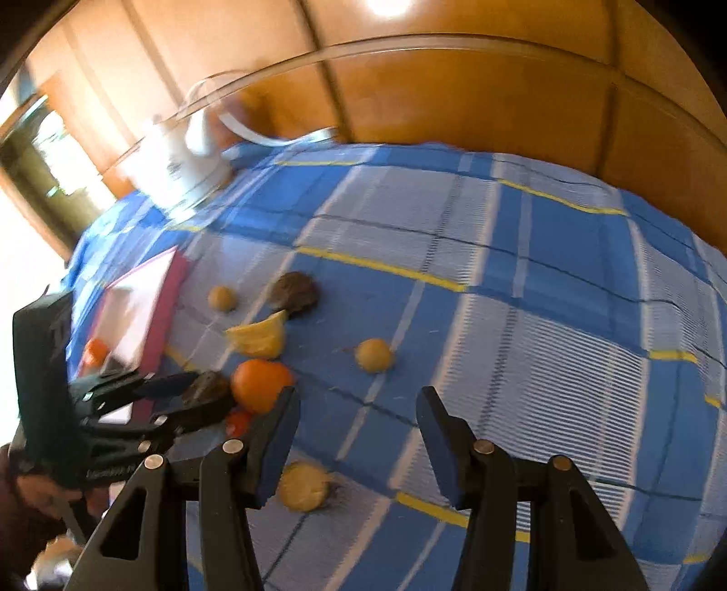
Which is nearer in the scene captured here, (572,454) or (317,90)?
(572,454)

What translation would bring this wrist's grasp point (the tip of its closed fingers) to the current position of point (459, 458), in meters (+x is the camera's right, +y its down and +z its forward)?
(0.030, 0.006, -0.056)

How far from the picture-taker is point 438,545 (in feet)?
0.40

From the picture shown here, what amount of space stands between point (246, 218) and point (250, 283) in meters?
0.12

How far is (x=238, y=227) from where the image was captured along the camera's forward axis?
0.32 metres

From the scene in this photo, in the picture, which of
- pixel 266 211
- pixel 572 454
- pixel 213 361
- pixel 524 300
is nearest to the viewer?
pixel 572 454

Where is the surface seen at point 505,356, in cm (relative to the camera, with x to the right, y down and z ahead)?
(10.3, 2.7, 17.4)

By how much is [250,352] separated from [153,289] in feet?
0.78

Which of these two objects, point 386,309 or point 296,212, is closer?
point 386,309

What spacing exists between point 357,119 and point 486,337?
37.2cm

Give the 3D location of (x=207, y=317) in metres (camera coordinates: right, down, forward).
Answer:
(-0.155, 0.000, 0.259)

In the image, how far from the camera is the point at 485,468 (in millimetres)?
68

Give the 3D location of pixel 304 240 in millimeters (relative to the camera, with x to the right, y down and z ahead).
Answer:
(-55, -79, 278)

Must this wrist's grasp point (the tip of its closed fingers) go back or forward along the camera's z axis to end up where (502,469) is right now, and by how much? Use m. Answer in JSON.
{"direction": "back", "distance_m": 0.063}

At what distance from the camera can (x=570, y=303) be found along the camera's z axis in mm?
177

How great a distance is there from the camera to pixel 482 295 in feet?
0.66

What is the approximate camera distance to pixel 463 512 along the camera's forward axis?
13.0 cm

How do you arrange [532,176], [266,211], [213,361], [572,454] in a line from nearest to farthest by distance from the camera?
[572,454] → [213,361] → [532,176] → [266,211]

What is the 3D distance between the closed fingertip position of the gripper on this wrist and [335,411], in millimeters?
66

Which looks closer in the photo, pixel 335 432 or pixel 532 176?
pixel 335 432

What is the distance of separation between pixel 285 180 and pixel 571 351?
0.39 meters

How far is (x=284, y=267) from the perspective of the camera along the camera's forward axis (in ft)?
0.87

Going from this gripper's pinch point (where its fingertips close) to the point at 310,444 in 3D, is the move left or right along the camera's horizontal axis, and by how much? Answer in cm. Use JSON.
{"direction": "left", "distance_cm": 3.4}

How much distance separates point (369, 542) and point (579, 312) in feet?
0.74

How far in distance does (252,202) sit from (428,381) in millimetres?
319

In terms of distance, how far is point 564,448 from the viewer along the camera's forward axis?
131 millimetres

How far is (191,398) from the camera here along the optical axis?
180mm
